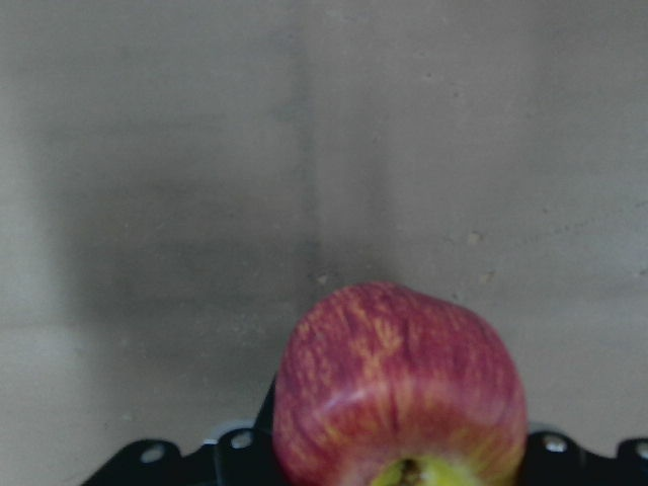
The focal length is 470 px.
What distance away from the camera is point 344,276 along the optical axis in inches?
6.03

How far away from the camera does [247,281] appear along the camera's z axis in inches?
6.08

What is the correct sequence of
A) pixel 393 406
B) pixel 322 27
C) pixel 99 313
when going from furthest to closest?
pixel 99 313, pixel 322 27, pixel 393 406

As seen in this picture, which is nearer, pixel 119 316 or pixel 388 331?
pixel 388 331

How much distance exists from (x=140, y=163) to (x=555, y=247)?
0.133 meters

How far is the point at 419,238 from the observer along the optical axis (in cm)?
14.9

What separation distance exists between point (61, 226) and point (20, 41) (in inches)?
2.20

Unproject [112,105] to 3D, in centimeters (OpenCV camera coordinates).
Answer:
(-6.4, -4.2, 14.1)

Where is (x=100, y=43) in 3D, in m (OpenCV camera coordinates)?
(-0.066, -0.059, 0.136)

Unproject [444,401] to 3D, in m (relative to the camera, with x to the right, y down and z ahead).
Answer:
(0.024, 0.032, 0.096)

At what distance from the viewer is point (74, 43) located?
137 mm

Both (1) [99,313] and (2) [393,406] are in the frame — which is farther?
(1) [99,313]

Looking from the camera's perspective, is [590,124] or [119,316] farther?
[119,316]

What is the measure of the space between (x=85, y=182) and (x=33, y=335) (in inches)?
2.32

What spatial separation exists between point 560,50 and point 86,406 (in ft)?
0.637

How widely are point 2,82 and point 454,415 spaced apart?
155 millimetres

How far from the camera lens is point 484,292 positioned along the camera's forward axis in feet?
0.502

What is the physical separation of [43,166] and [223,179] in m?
0.057

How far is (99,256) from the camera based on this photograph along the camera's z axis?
15.4 centimetres

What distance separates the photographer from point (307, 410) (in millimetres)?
99

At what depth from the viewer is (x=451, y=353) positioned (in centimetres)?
10.2

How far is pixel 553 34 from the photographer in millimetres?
133

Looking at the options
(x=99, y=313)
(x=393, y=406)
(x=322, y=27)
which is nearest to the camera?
(x=393, y=406)
